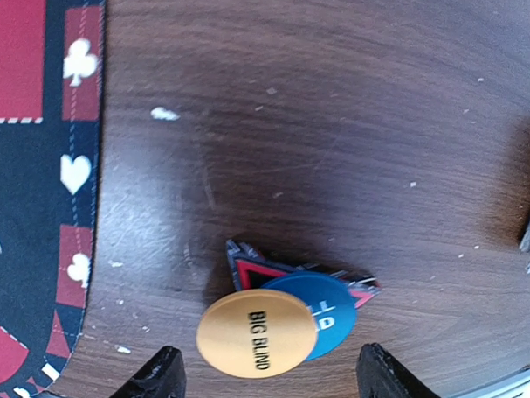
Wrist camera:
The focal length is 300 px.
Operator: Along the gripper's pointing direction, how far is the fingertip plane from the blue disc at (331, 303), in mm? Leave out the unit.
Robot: 24
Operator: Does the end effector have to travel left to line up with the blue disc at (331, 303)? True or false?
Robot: false
